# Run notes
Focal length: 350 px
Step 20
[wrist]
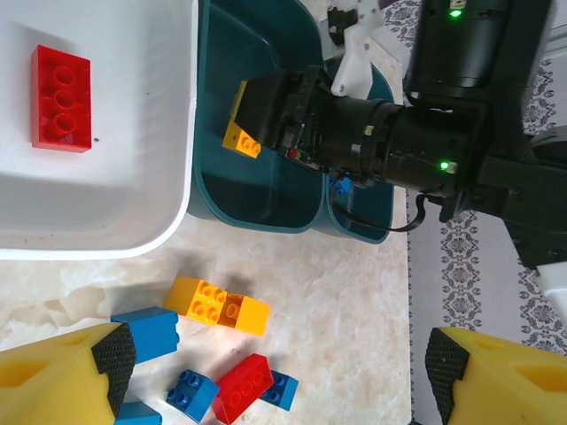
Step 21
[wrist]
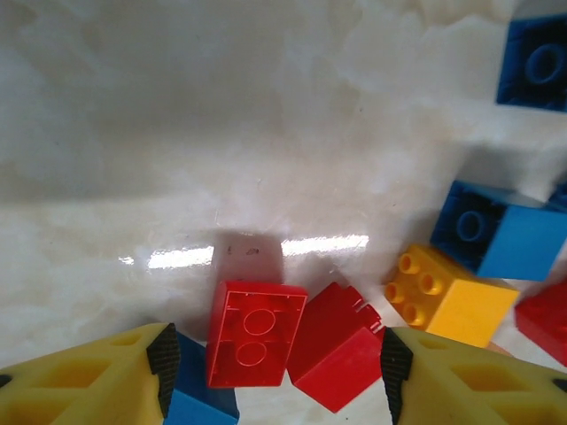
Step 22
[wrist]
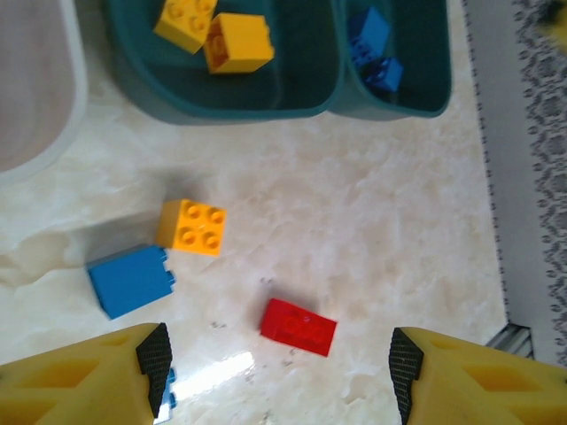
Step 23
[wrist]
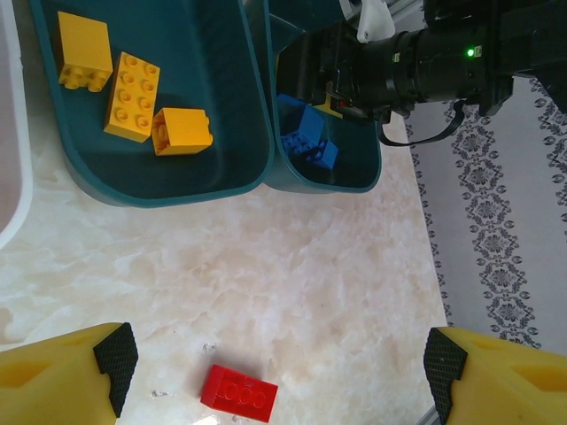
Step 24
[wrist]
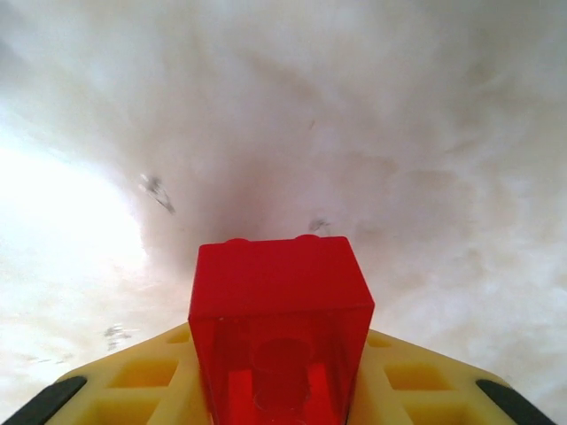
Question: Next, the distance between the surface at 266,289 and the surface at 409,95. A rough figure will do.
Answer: 7 centimetres

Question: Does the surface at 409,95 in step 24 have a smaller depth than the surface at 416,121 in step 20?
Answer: yes

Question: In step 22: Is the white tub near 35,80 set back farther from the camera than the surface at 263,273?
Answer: no

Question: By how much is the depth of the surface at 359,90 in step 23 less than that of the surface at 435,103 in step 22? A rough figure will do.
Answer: 5 centimetres

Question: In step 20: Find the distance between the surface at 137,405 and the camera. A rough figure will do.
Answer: 27 centimetres

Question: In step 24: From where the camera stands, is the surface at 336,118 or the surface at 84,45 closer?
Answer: the surface at 84,45

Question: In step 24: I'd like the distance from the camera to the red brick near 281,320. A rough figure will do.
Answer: 6 centimetres

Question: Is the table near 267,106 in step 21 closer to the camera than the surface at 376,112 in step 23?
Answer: yes

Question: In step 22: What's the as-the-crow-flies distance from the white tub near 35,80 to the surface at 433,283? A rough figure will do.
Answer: 45 centimetres

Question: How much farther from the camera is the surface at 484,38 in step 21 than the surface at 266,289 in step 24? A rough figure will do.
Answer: 7 centimetres

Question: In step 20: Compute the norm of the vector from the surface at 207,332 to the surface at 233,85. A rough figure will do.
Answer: 25 centimetres

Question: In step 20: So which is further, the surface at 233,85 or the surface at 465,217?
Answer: the surface at 465,217

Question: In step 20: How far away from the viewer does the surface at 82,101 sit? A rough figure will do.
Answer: 24 centimetres

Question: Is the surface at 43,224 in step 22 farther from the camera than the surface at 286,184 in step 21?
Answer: yes

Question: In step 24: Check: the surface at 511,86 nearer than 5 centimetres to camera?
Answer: no

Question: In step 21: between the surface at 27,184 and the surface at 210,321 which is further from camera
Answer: the surface at 210,321

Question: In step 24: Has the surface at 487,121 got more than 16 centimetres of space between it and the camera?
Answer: no

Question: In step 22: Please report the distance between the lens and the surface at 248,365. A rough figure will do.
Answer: 28 centimetres

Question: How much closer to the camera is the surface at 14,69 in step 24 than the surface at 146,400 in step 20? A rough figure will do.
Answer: 21 centimetres

